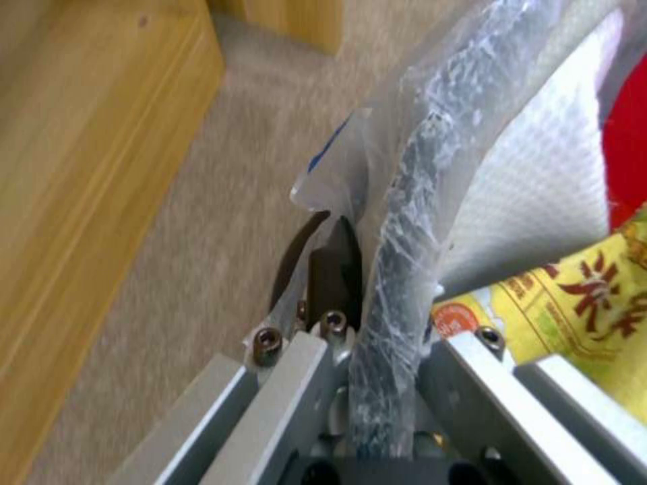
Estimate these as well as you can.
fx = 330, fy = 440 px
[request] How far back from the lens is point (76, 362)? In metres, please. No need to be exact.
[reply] 0.36 metres
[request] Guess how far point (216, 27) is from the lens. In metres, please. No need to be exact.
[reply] 0.52 metres
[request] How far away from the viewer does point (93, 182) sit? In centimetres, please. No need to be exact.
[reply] 35 centimetres
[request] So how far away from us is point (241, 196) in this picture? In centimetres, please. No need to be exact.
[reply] 44 centimetres
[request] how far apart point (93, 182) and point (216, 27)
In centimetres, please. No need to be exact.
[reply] 29 centimetres
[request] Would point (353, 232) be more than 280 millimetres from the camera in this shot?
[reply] No
